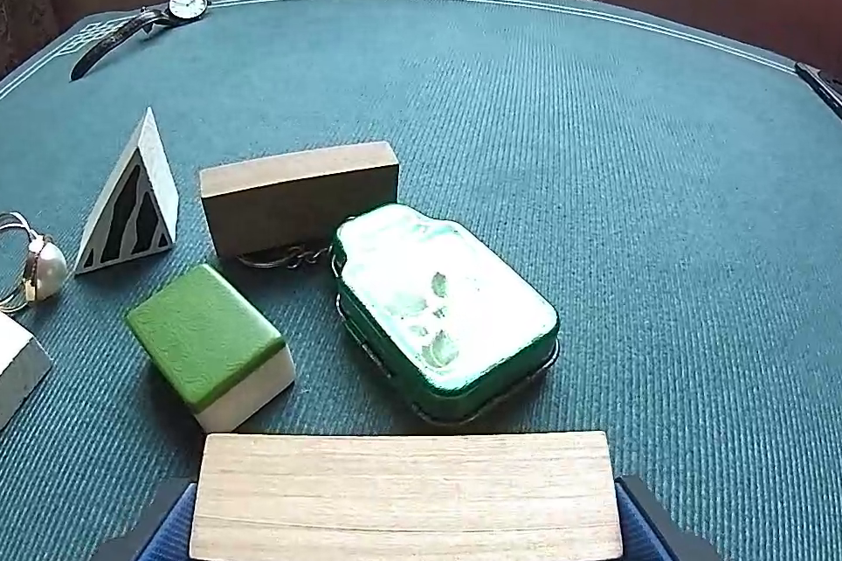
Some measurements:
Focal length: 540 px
(1) If a second camera were placed far out along the first camera's view direction, facing back at it, which object would it see as more distant, the wristwatch at [153, 20] or the green-topped white block at [214, 343]?
Solution: The green-topped white block
(2) A curtain is lowered over the photo from its top edge. Which of the flat wooden block at [406, 501] or the wristwatch at [153, 20] gets covered first?
Solution: The wristwatch
(3) If the striped triangular wedge at [135, 204] is tapped gently on its right side as the camera sees it, so it shifts a bit, are the keychain at [450, 313] and the striped triangular wedge at [135, 204] closer together or further apart afterwards?
Solution: Further apart
(4) Suppose a coordinate system puts the wristwatch at [153, 20] at a lower x than the keychain at [450, 313]. Toward which image side, right or left, does x increase?
Solution: Right
(5) To touch the flat wooden block at [406, 501] and then the green-topped white block at [214, 343], should the gripper travel to the left or right?
Solution: Left
(6) The wristwatch at [153, 20] lands on which side, left or right, if the image is flipped side-to-side?
Solution: Right
